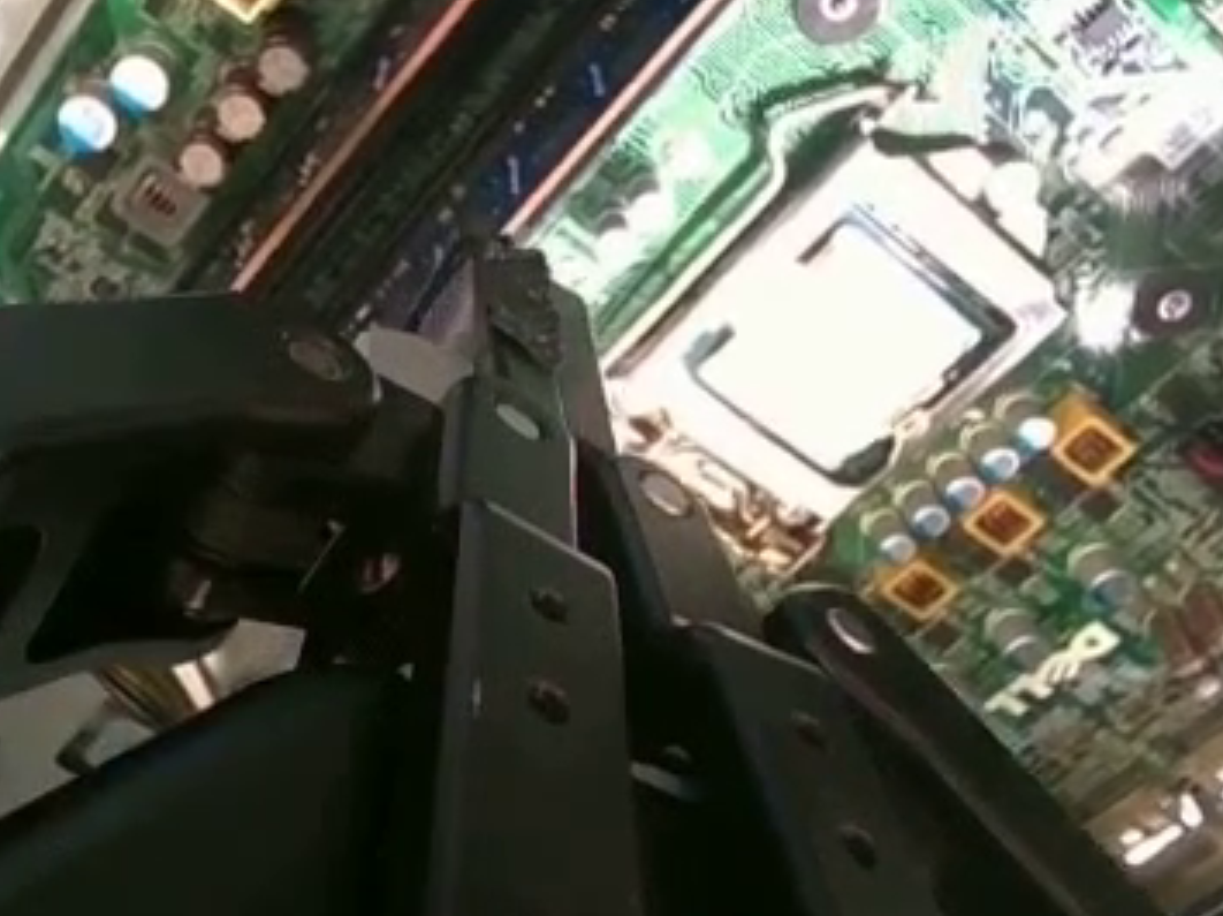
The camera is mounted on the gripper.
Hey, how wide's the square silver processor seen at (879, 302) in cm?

5.5 centimetres

